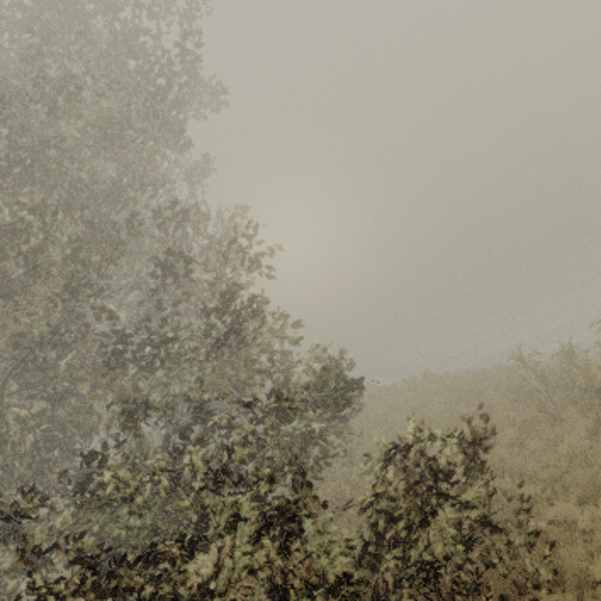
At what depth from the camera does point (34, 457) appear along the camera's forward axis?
1052 cm

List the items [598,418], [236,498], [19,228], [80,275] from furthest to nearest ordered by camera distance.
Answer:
[598,418] > [80,275] > [19,228] > [236,498]

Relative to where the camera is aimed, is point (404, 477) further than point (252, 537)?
Yes

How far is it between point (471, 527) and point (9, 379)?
8728 millimetres

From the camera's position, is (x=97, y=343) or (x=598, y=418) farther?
(x=598, y=418)

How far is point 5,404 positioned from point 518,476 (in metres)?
11.5

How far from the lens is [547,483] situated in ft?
40.5

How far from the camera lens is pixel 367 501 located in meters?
8.46

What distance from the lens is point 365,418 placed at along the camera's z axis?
25.1m

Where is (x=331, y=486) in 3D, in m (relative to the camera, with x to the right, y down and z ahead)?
(0.90, 5.80, 17.07)

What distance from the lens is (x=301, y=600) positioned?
17.8 feet

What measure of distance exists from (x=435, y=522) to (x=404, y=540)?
79 cm

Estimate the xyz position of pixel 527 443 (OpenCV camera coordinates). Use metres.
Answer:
(5.79, 3.73, 14.68)

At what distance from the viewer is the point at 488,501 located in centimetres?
867

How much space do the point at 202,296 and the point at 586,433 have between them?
1098cm

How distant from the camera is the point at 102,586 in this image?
4946mm

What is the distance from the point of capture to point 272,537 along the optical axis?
236 inches

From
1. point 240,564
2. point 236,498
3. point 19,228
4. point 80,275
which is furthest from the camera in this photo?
point 80,275

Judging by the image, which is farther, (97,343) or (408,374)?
(408,374)

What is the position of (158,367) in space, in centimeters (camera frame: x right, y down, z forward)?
(-283, 133, 1050)
